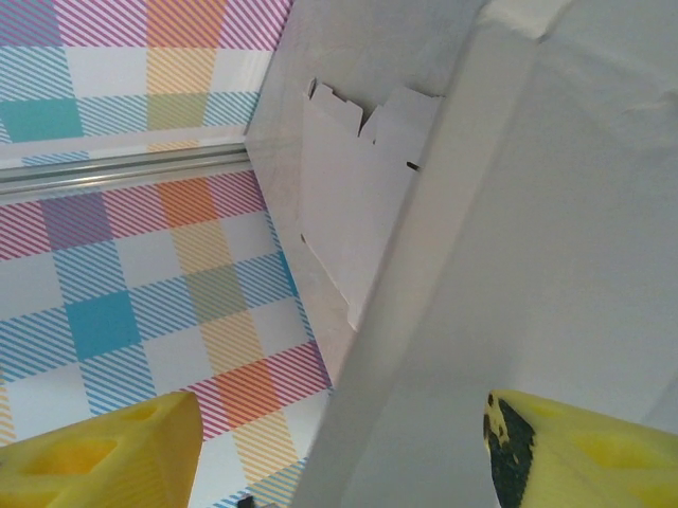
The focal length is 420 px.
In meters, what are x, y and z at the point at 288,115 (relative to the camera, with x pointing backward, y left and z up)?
(-0.582, 0.064, 0.196)

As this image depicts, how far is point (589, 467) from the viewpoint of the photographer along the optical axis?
0.198ft

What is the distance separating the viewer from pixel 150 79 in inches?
21.88

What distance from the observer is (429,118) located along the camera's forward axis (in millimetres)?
339

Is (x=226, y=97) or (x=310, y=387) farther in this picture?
(x=310, y=387)

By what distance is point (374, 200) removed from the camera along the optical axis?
42.2 centimetres

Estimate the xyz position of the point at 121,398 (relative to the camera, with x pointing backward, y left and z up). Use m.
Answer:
(-0.606, 0.312, -0.210)

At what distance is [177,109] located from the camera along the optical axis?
63.0 cm

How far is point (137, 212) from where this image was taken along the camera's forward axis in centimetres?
70.1

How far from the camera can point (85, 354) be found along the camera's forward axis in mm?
606

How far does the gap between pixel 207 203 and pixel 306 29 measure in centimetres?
37.3

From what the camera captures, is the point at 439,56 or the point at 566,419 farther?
the point at 439,56

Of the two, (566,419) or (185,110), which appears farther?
(185,110)

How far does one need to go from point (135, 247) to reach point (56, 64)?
0.955 feet

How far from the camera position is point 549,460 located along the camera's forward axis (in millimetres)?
66

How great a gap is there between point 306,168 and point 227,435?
426 mm

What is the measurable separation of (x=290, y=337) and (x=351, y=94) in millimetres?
440

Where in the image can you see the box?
(550, 212)
